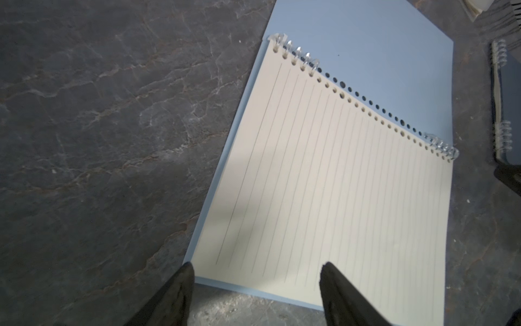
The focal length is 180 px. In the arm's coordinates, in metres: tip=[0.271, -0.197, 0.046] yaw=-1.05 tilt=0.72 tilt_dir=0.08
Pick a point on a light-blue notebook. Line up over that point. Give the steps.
Light-blue notebook: pixel (338, 183)
Where the gripper would land: (239, 248)
Error right in the image ≈ 0.092 m
Error up in the image ≈ 0.046 m
Image right, in the arm's axes = (cos(yaw), sin(yaw)) = (cos(-1.05), sin(-1.05)) = (0.498, -0.867)
Image up, in the arm's axes = (-sin(yaw), cos(yaw)) = (0.867, 0.498)
Move = error right × image right + error up × image up = 0.092 × (0.498, -0.867) + 0.046 × (0.867, 0.498) = (0.086, -0.057) m
New position = tip + move = (0.271, -0.197) + (0.086, -0.057) = (0.357, -0.254) m
Length of the move = √(0.086² + (-0.057)²) = 0.103 m
Lined up before moving (within 0.02 m)? 0.103 ≥ 0.02, so no
